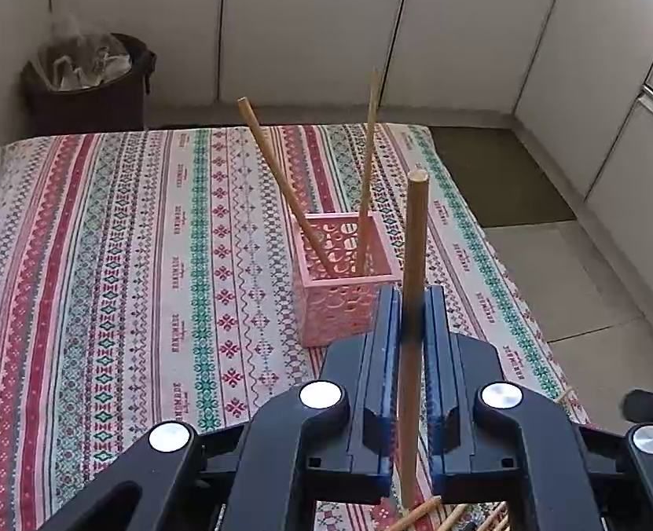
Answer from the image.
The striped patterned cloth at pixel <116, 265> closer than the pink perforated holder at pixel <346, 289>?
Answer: no
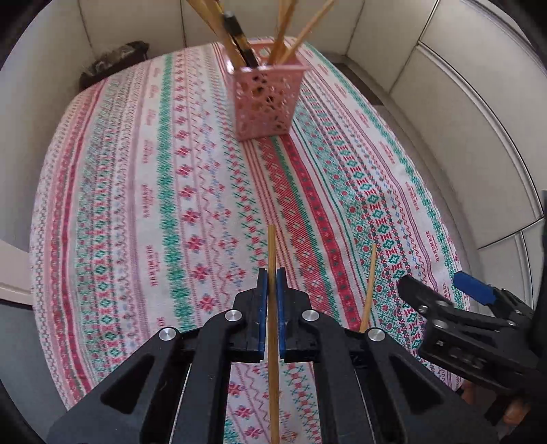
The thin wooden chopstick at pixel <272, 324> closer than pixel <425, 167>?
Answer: yes
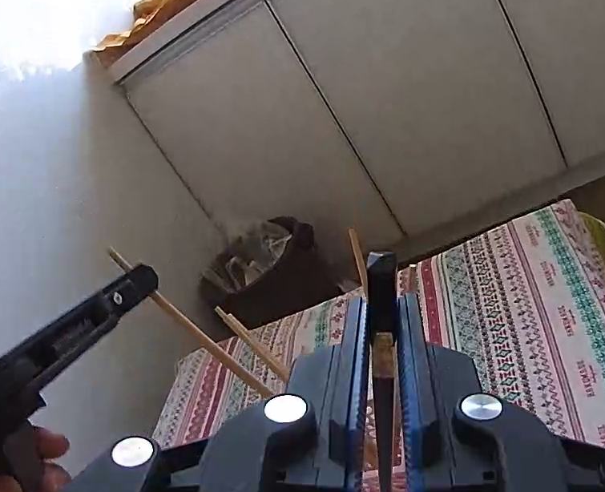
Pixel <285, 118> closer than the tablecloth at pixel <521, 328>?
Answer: no
